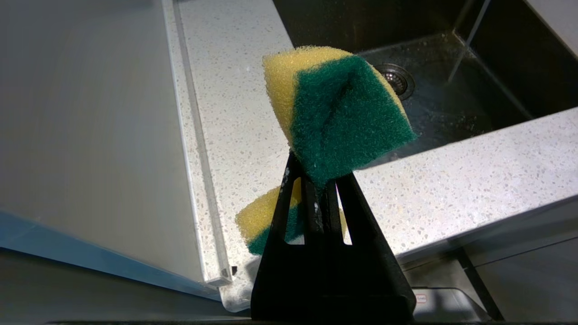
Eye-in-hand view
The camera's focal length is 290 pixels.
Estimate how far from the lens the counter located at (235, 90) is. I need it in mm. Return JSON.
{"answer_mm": 361}
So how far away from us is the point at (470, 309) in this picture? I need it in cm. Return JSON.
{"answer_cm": 89.2}
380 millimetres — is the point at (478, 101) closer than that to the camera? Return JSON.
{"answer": false}
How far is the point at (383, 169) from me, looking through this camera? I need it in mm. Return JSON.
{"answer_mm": 337}
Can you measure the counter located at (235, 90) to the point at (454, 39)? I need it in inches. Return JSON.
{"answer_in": 25.6}
